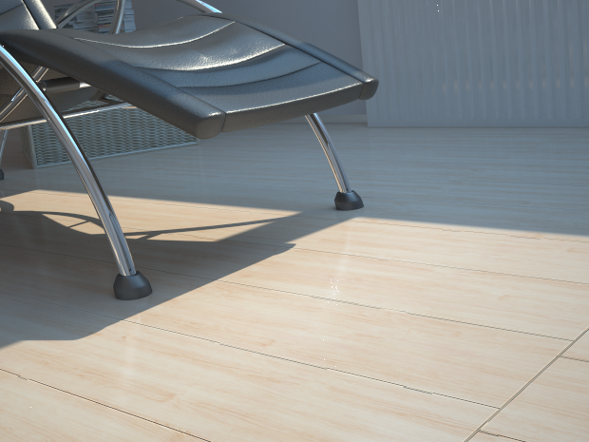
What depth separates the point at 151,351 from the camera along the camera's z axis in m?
1.38

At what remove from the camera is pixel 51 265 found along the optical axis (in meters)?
1.96

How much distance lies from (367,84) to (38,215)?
45.4 inches

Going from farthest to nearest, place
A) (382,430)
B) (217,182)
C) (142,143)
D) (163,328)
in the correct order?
(142,143), (217,182), (163,328), (382,430)

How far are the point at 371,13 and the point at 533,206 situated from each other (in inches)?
69.0

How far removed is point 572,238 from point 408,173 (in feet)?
2.93

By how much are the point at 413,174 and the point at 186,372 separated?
4.84 ft

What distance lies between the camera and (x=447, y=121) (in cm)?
350

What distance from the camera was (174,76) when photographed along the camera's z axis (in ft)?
5.60

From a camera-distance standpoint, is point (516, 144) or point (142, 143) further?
point (142, 143)

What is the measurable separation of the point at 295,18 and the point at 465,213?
218cm

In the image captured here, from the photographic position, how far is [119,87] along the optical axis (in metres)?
1.64

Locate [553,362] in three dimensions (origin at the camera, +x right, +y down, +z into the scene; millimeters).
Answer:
(358, 195, 1206)

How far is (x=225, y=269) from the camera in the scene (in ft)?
5.89

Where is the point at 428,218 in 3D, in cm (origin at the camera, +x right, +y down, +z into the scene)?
(32, -1, 206)

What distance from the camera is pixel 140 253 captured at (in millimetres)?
1990

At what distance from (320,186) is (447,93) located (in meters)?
1.14

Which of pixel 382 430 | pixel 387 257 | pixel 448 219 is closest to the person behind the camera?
pixel 382 430

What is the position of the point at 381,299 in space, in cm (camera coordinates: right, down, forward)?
(15, 14, 152)

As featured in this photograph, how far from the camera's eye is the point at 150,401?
3.91ft

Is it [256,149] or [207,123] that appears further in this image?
[256,149]

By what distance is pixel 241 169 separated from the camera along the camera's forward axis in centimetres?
299
